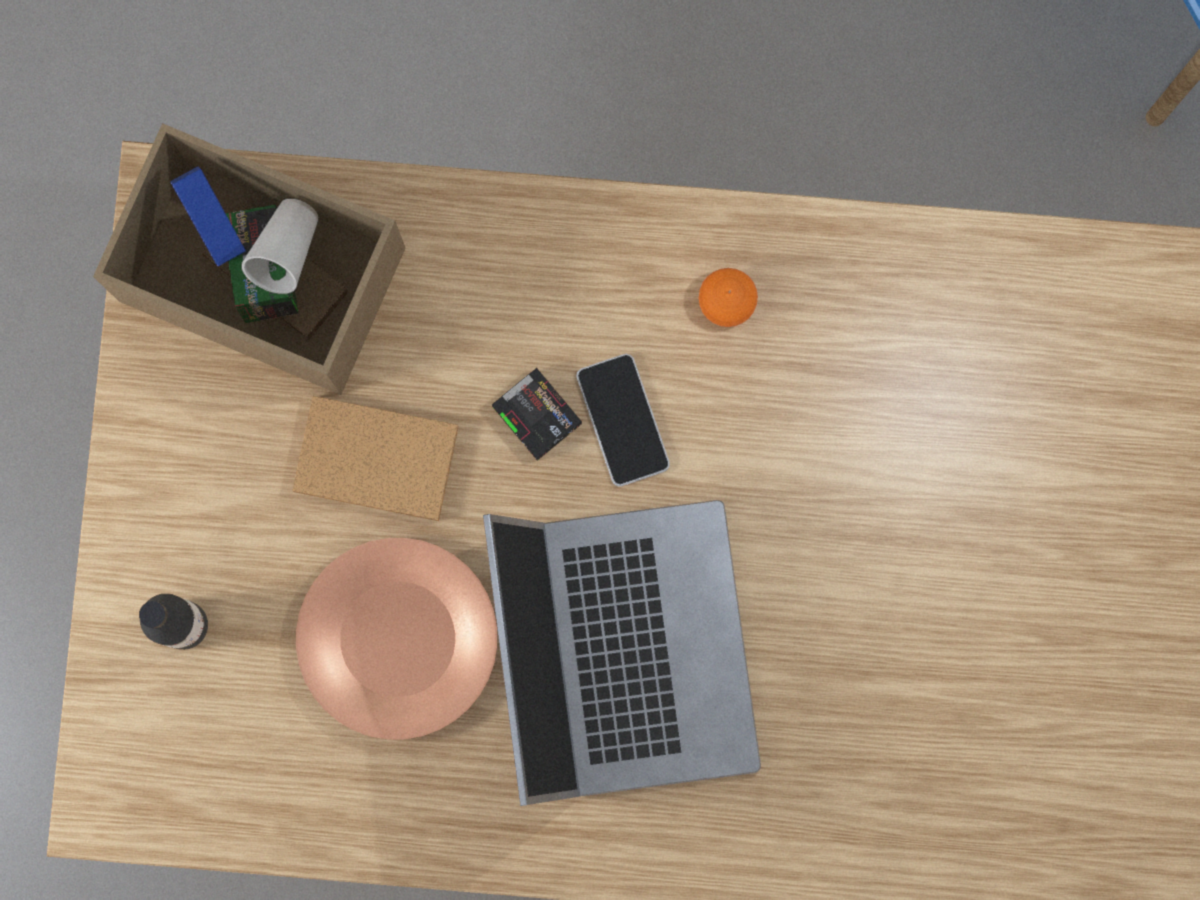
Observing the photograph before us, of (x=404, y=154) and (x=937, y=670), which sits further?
(x=404, y=154)

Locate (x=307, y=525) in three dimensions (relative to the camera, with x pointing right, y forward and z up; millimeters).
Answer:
(-358, 3302, -92)

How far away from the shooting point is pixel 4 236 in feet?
13.117

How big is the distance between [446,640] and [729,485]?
394mm

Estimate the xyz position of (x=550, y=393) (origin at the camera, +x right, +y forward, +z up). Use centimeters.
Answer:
(-6.0, 329.3, 6.9)

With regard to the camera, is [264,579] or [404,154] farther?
[404,154]

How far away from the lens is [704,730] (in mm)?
3259

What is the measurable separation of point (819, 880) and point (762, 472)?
1.637 feet

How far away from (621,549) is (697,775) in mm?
288

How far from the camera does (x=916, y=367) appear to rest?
3.323 m

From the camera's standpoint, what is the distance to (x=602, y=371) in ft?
10.876

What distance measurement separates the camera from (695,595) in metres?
3.279

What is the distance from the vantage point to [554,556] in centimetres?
328.5

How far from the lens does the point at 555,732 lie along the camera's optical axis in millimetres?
3197

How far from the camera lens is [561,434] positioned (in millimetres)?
3287

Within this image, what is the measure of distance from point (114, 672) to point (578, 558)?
58.1 centimetres

